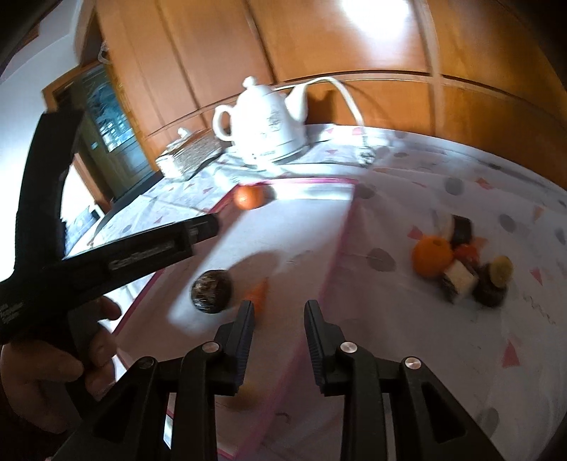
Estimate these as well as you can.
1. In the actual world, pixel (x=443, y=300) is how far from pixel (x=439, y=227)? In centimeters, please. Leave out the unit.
9.8
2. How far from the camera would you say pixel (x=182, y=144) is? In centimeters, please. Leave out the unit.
52.2
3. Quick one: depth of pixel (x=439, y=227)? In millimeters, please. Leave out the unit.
201
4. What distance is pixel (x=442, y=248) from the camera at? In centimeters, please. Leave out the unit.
15.0
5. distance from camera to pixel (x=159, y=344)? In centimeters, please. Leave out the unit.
18.8
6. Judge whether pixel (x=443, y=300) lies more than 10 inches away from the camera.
no
